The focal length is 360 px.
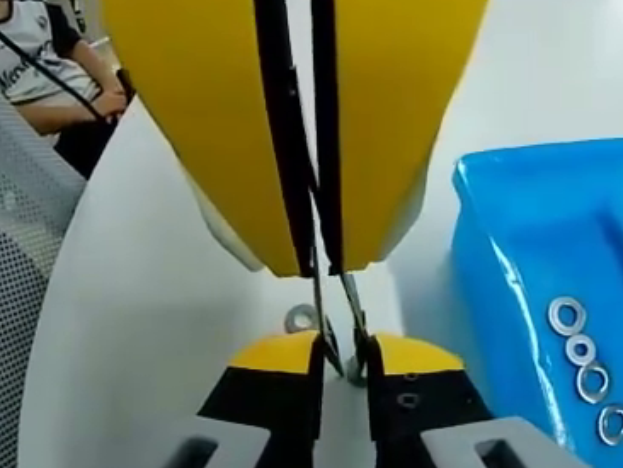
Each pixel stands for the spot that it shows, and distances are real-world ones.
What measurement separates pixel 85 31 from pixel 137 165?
3557 mm

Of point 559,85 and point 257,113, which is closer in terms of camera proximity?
point 257,113

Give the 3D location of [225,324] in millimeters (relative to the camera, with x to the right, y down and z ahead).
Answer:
(-39, 41, 156)

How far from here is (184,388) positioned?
0.139m

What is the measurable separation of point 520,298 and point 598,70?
324 millimetres

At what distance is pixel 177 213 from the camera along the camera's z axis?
0.653ft

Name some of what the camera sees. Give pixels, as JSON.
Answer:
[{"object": "tweezers", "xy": [315, 286]}]

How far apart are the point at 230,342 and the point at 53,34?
0.854m

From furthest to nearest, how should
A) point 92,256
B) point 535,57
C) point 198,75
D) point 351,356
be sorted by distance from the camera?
point 535,57, point 92,256, point 351,356, point 198,75

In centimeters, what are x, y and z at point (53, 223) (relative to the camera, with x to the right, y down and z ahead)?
(-18.4, 0.2, 20.9)

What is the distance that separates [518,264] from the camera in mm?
150

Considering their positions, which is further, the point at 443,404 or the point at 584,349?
the point at 584,349

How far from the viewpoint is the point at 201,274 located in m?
0.173

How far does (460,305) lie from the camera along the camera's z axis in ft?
0.482

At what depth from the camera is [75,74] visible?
2.178 feet

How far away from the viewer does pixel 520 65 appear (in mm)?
257

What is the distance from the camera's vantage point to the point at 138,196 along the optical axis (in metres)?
0.211

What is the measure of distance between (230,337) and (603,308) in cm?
17.2
